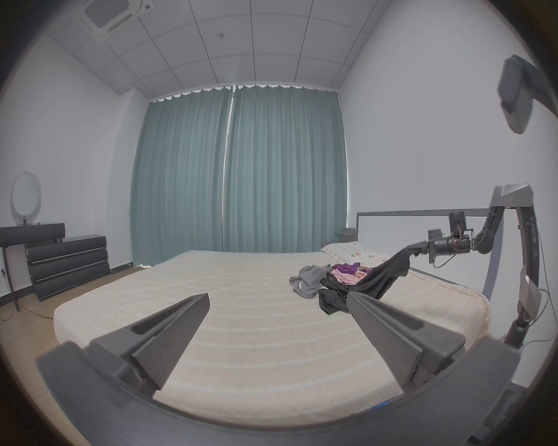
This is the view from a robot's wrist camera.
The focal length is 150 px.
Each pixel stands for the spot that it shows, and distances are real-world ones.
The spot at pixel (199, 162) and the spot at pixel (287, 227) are 1.51m apart.
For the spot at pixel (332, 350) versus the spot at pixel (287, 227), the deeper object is the spot at pixel (287, 227).
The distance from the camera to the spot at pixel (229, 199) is 1.90m.
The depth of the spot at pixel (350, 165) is 1.89m.
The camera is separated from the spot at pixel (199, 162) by 1.85m.
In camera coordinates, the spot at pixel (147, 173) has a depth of 1.80m.
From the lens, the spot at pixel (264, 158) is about 1.91m away.
